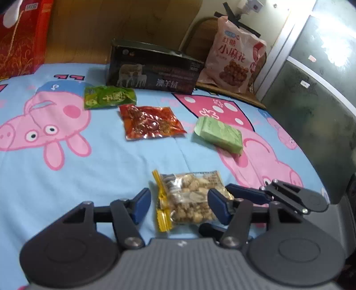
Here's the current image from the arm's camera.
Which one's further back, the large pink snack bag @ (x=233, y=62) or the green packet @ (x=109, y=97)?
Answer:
The large pink snack bag.
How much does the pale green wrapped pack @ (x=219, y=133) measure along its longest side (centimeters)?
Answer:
8.2 cm.
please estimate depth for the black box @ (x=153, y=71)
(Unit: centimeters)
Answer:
29.7 cm.
